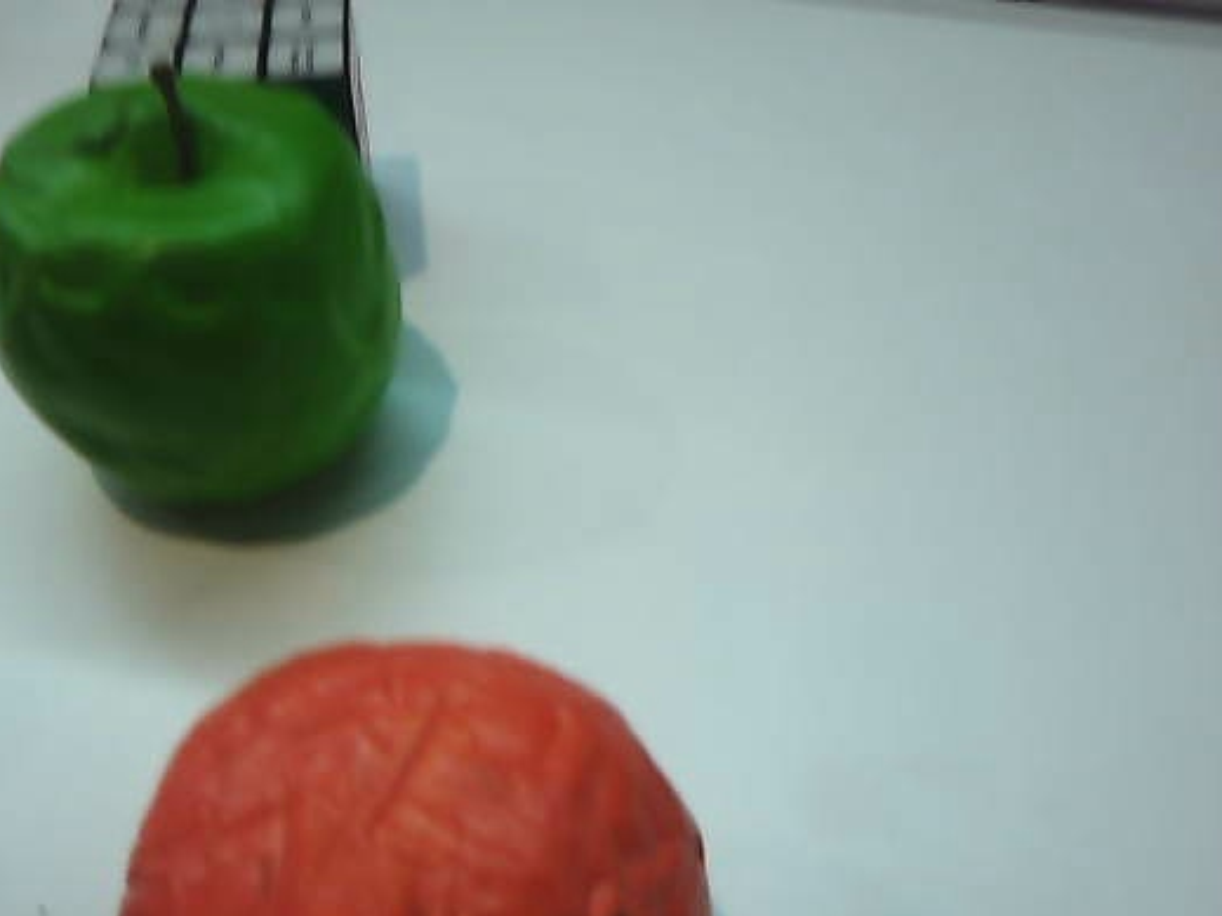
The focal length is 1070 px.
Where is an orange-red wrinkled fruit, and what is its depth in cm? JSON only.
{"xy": [420, 900], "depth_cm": 10.4}
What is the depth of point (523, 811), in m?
0.11
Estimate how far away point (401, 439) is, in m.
0.25
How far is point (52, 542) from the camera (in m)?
0.23
